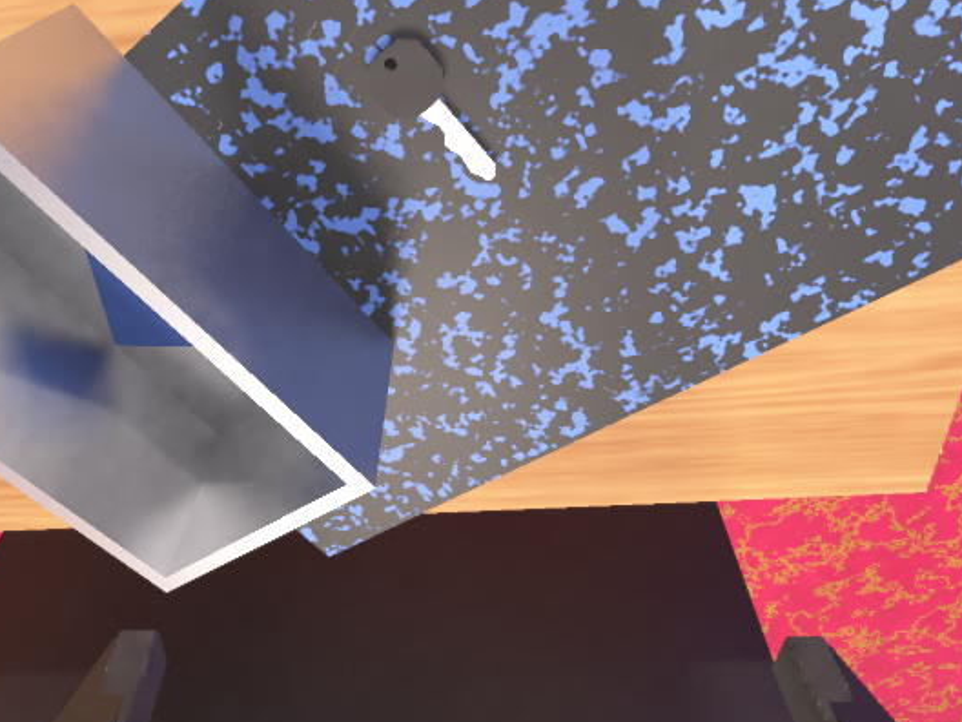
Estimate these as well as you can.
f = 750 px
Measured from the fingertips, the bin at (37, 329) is 22.3 centimetres away.
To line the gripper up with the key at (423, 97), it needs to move 0.7 centimetres left.
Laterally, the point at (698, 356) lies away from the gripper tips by 10.3 centimetres right.
